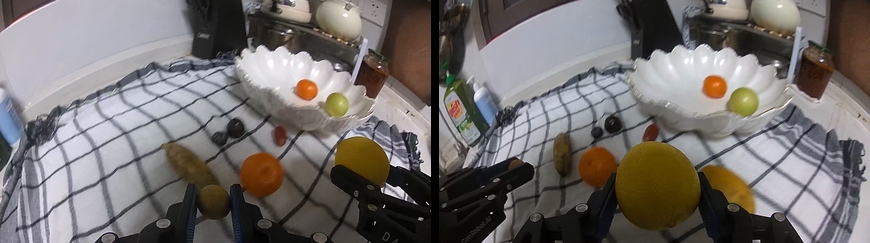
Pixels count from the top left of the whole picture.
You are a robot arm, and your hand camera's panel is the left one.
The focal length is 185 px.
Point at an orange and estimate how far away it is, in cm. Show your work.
Position in the image: (262, 174)
Edges: (251, 154), (271, 194)
Apparent size = √((271 − 251)² + (194 − 154)²) = 45 px
Actual size ≈ 4.8 cm
Distance = focal length × actual size ÷ apparent size = 185 × 4.8 ÷ 45 = 19.7 cm
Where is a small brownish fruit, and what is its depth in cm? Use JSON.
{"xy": [214, 202], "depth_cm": 10.9}
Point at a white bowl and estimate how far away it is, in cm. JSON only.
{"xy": [263, 64], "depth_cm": 38.7}
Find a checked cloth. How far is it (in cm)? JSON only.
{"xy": [96, 149], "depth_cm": 24.2}
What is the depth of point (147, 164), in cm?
22.7
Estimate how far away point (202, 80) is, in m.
0.39
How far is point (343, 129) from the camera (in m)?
0.23
